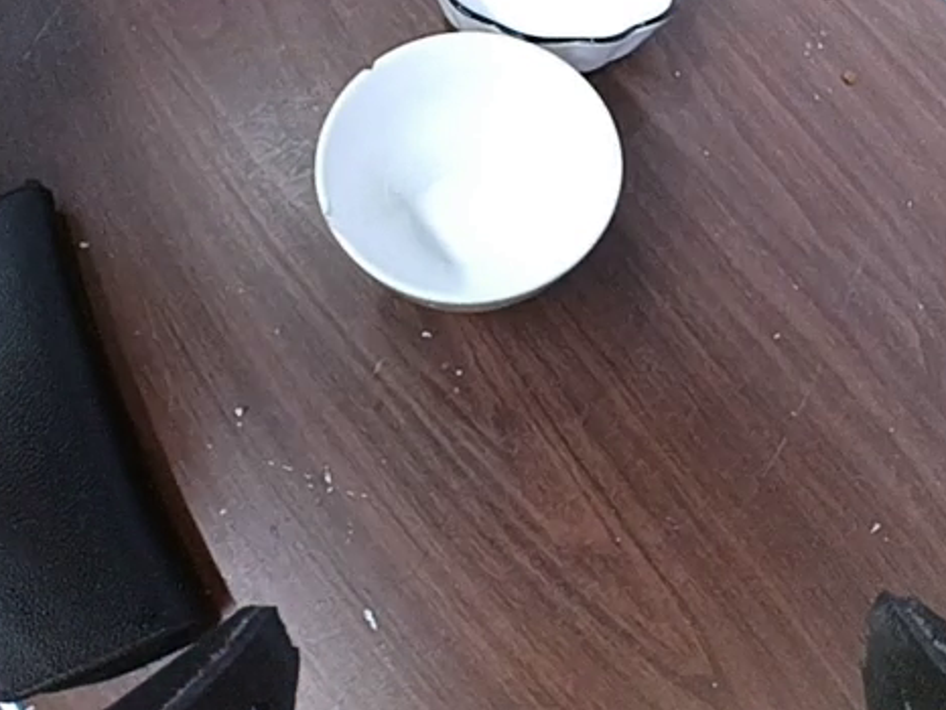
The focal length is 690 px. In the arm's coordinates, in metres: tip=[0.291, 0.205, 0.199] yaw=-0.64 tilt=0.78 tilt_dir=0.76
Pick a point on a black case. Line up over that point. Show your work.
Black case: pixel (68, 585)
Going straight down, the gripper lands at: (504, 574)
Offset right in the image ≈ -0.175 m
Offset up in the image ≈ -0.017 m
Image right, in the arm's axes = (cos(yaw), sin(yaw)) = (cos(-0.64), sin(-0.64)) = (0.802, -0.597)
Image up, in the arm's axes = (-sin(yaw), cos(yaw)) = (0.597, 0.802)
Move = offset right * image right + offset up * image up = -0.175 * (0.802, -0.597) + (-0.017) * (0.597, 0.802) = (-0.150, 0.091) m
Goal = tip + move = (0.291, 0.205) + (-0.150, 0.091) = (0.141, 0.296) m
Length of the move = sqrt((-0.150)^2 + 0.091^2) = 0.175 m
Lined up to begin with (within 0.02 m)? 0.175 >= 0.02, so no
